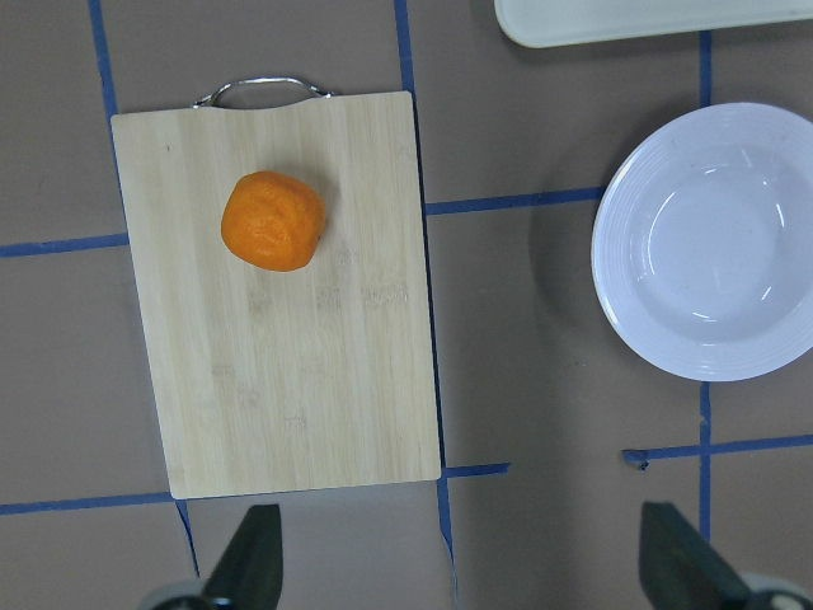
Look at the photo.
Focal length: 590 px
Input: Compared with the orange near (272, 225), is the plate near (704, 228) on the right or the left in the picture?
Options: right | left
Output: right
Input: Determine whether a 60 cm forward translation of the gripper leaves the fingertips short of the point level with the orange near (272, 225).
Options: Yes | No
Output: No
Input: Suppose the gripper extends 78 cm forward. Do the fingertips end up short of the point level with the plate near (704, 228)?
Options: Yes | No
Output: No
